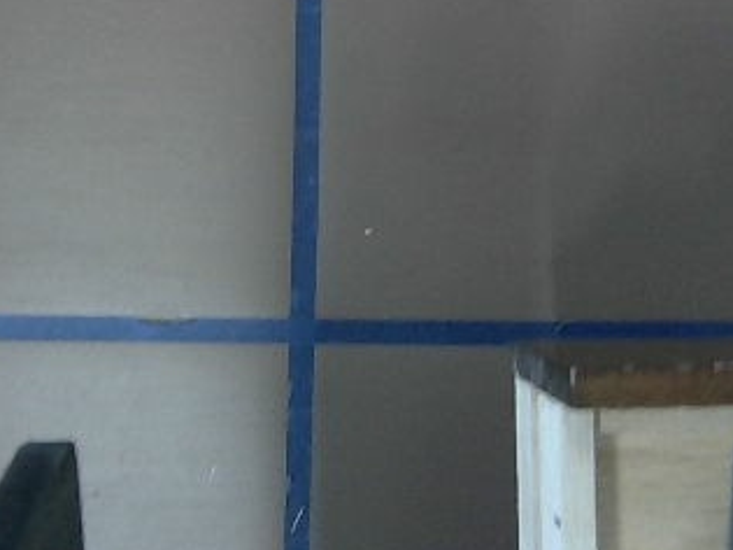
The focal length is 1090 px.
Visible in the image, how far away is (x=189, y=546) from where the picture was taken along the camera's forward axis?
1.408 feet

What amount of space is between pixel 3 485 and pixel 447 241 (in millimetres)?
295

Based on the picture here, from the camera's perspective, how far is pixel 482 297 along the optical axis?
41.9 centimetres

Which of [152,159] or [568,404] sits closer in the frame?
[568,404]

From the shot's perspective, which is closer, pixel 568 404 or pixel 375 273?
pixel 568 404

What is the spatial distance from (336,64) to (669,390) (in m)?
0.203

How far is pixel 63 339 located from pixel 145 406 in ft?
0.132

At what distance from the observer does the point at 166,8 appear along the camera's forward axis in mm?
396

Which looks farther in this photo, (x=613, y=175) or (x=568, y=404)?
(x=613, y=175)

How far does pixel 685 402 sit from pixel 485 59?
19.3cm

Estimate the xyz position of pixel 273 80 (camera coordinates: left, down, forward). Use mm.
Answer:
(35, -73, 402)

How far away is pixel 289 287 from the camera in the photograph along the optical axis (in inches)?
16.34

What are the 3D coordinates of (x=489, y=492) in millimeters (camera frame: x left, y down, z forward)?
(-47, 84, 431)

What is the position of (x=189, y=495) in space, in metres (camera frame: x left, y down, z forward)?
(0.068, 0.085, 0.426)

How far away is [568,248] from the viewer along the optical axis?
1.369 ft

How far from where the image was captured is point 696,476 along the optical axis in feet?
1.013

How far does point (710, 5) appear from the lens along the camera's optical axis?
0.405 metres

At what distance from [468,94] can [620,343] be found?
11.2 centimetres

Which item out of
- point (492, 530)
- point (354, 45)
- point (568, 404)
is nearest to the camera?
point (568, 404)

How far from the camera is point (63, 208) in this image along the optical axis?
40.7 centimetres

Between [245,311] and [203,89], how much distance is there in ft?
0.280

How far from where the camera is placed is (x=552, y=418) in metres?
0.279

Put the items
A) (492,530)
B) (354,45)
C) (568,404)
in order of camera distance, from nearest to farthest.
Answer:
(568,404) < (354,45) < (492,530)
